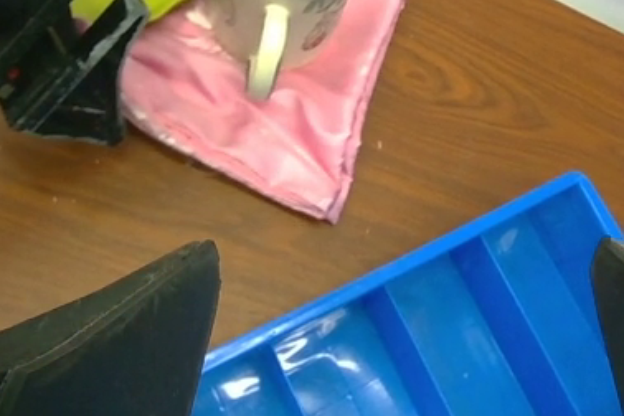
the blue bin at pixel (431, 410) left-right relation to gripper:
right
the pink cloth at pixel (291, 146) left or right of hand:
left
depth reading for the blue bin at pixel (431, 410):
43.9 cm
jaw tips to the pink cloth at pixel (291, 146) forward along the tool axis:
24.8 cm
